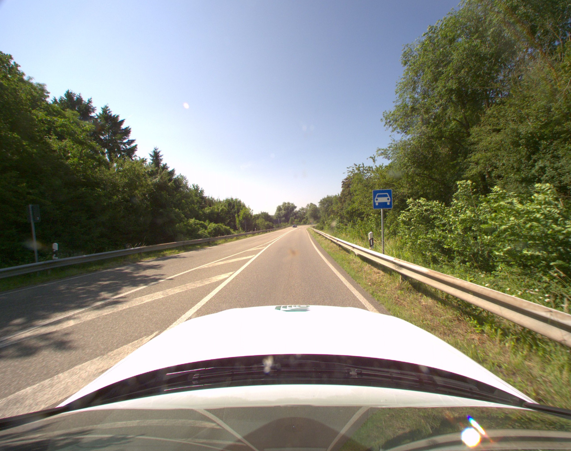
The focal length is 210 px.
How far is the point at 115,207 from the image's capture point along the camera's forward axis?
15984mm

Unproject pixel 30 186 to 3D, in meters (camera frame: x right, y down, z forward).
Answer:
(-11.87, -1.71, 9.78)

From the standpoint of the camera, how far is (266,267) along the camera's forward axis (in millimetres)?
7855

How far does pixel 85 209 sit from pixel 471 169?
22295 mm

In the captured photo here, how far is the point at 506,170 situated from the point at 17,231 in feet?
69.5

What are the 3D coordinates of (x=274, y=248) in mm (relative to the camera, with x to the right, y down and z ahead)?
(-1014, 1642, 14498)

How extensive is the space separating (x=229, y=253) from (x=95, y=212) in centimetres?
931

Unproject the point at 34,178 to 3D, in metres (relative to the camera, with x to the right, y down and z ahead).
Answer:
(-12.81, -2.26, 10.74)

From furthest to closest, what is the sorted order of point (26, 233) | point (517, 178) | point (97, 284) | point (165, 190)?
point (165, 190), point (26, 233), point (517, 178), point (97, 284)

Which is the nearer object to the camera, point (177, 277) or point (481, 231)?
point (177, 277)

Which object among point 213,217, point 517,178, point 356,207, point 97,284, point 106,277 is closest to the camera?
point 97,284

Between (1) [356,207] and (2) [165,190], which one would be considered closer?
(2) [165,190]

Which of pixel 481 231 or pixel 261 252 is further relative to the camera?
pixel 261 252

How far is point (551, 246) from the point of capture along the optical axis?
4.92m

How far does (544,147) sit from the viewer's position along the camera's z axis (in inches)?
317

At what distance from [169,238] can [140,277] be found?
15805 millimetres

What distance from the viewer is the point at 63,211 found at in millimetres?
11564

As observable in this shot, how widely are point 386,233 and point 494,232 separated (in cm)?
1539

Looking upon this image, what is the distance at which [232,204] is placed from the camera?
5333 centimetres

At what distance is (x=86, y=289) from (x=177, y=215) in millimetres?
18299

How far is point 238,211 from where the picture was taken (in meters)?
51.4

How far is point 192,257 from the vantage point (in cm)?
1127

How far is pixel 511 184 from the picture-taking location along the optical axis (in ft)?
30.5
